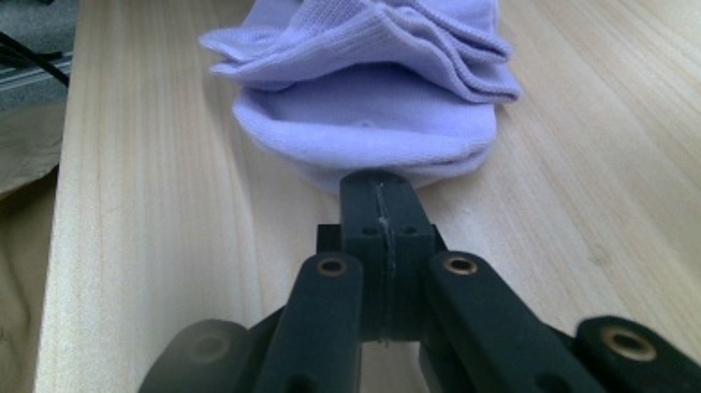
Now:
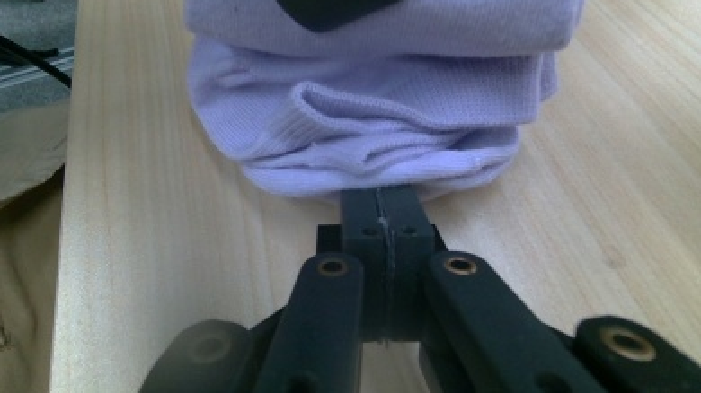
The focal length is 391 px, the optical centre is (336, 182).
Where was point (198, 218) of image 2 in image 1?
[189, 210]
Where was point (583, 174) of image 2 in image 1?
[571, 174]
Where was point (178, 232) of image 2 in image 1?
[169, 224]
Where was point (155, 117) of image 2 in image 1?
[151, 112]
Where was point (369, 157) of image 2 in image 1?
moved
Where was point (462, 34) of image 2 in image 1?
moved
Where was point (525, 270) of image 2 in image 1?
[512, 266]
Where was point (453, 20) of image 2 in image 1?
moved
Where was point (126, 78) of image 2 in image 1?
[124, 74]
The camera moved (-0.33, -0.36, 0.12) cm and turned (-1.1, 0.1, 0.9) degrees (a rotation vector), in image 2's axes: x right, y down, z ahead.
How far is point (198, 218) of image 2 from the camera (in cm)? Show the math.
Match in image 1: (189, 210)
Lens distortion: small
Corrected for the turn = (189, 210) rotated by (1.1, -0.1, -0.9) degrees = (189, 205)
Parallax in y = 205 − 218 = -13 px
Pixels from centre = 205 − 182 = 23 px
Depth = (focal length × move down − pixels from centre × move ahead) ÷ parallax = (391 × (-0.36) − 23 × 0.12) ÷ (-13) = (-140.76 − 2.76) ÷ (-13) = -143.52 ÷ (-13) = 11.0 cm
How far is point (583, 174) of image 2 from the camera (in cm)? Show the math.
Match in image 1: (571, 174)
Lens distortion: small
Corrected for the turn = (571, 174) rotated by (1.1, -0.1, -0.9) degrees = (570, 163)
Parallax in x = 570 − 583 = -13 px
Pixels from centre = 570 − 336 = 234 px
Depth = (focal length × move right − pixels from centre × move ahead) ÷ parallax = (391 × (-0.33) − 234 × 0.12) ÷ (-13) = (-129.03 − 28.08) ÷ (-13) = -157.11 ÷ (-13) = 12.1 cm
